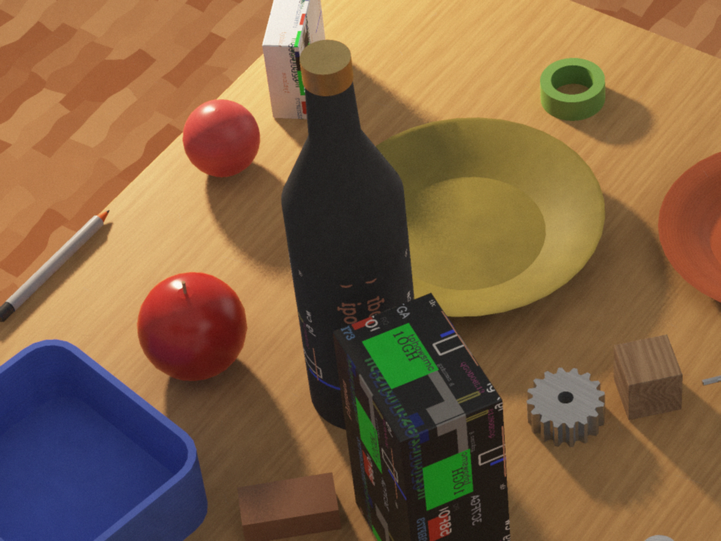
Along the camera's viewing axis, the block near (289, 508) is 4.9 ft out.
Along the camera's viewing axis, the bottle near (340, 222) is 4.6 ft out.
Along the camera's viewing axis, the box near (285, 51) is 5.6 ft out.
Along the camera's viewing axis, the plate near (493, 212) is 5.5 ft out.
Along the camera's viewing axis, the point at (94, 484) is 5.0 ft out.
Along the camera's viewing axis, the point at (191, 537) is 4.9 ft out.
